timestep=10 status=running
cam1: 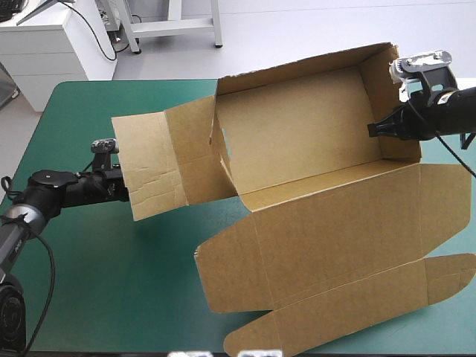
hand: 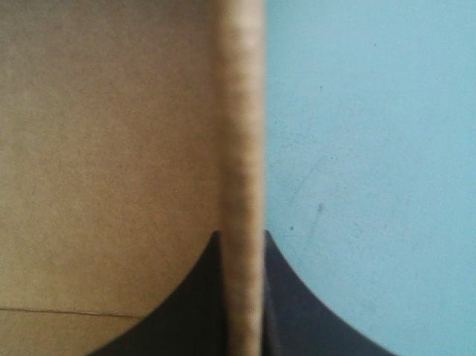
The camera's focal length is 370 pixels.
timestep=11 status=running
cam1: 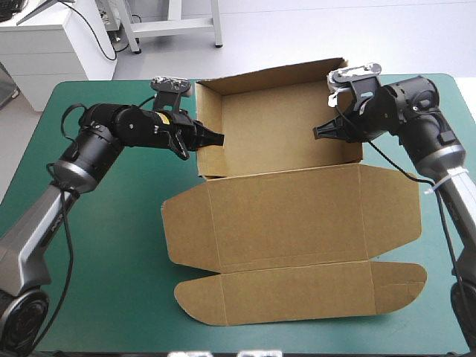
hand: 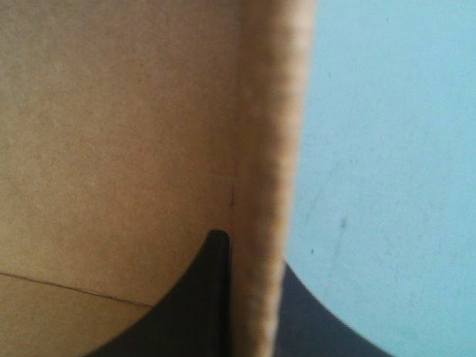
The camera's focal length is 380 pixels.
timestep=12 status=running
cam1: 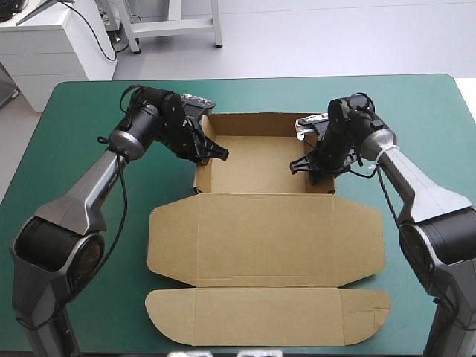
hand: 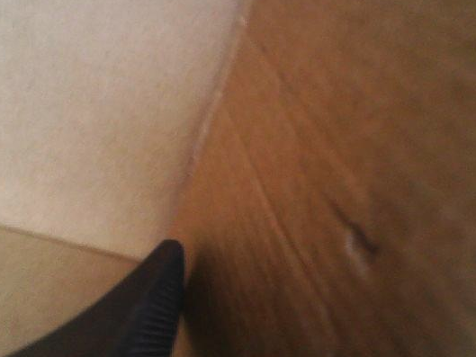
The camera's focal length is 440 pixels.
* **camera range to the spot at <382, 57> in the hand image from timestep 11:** 36.4 centimetres
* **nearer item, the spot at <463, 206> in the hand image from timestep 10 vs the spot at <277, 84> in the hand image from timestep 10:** The spot at <463, 206> in the hand image from timestep 10
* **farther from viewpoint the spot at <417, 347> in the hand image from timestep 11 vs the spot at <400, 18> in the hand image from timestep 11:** The spot at <400, 18> in the hand image from timestep 11
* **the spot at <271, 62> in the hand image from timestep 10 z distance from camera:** 45.4 centimetres
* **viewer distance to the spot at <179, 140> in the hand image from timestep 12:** 16.9 centimetres
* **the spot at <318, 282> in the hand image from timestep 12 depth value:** 7.7 centimetres
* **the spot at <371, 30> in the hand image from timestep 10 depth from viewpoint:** 45.6 centimetres
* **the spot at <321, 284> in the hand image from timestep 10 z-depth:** 37.2 centimetres
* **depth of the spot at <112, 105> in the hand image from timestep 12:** 16.6 centimetres
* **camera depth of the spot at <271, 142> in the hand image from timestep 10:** 42.2 centimetres
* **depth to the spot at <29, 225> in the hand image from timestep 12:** 18.6 centimetres
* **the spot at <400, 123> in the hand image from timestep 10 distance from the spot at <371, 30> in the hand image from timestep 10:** 12.6 centimetres
